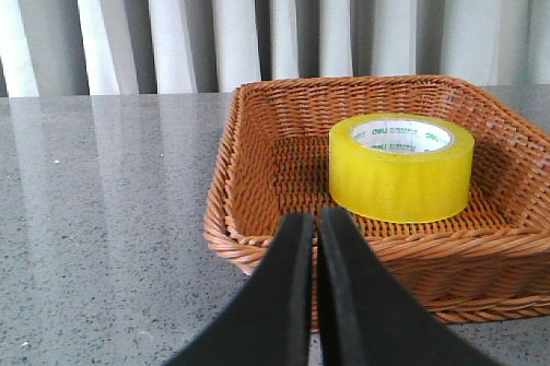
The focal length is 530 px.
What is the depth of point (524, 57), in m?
0.80
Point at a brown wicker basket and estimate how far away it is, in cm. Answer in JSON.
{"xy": [548, 217], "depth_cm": 35.5}
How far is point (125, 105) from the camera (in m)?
0.70
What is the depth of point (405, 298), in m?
0.08
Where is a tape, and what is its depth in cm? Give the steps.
Pixel: (400, 167)
Endpoints: (330, 163), (470, 172)
Size in the image = √((470 - 330)² + (172 - 163)²) = 140 px
Real size ≈ 10.4 cm
Depth = focal length · real size / size in the image = 530 · 10.4 / 140 = 39.4 cm
